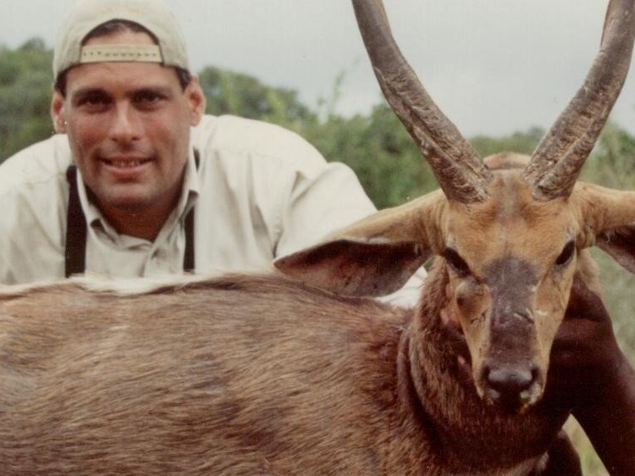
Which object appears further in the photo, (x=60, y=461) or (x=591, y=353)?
(x=60, y=461)

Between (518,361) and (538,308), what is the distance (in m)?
0.22

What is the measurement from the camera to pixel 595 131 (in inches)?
142

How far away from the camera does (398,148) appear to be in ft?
37.1

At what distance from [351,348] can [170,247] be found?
72.0 inches

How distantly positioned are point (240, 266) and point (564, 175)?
77.0 inches

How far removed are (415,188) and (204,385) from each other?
636cm

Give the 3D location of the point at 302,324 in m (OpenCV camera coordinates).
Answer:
(-0.04, 0.26, 4.30)

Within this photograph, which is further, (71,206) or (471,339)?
(71,206)

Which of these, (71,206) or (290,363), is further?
(71,206)

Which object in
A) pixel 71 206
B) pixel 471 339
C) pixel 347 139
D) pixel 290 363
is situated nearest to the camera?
pixel 471 339

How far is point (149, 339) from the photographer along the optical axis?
434cm

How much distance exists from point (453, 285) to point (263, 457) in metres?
0.81

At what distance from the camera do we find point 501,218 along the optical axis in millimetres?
3526

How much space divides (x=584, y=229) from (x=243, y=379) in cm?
112

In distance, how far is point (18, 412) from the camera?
14.1ft

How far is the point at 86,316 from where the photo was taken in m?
4.46

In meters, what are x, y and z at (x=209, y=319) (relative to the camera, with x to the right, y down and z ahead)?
(-0.33, 0.25, 4.37)

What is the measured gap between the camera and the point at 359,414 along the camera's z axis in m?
3.98

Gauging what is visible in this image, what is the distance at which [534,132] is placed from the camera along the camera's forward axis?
42.5ft

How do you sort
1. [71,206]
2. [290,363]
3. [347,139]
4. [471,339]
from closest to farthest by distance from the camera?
[471,339] → [290,363] → [71,206] → [347,139]

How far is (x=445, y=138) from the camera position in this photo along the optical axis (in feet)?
11.9

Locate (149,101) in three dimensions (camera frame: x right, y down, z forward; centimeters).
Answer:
(-65, -53, 554)
